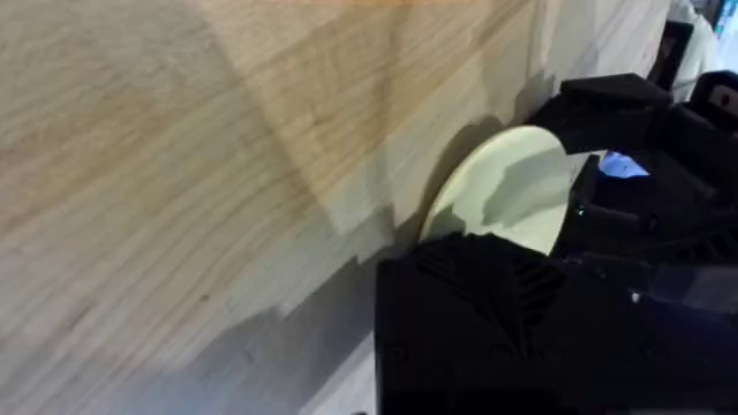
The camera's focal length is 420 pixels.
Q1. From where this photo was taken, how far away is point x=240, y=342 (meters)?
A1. 0.122 meters.

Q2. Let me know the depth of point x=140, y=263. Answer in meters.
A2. 0.091 meters.

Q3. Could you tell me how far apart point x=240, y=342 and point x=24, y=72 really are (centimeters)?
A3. 8.4 centimeters.

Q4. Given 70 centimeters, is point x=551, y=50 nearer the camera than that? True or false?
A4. True.

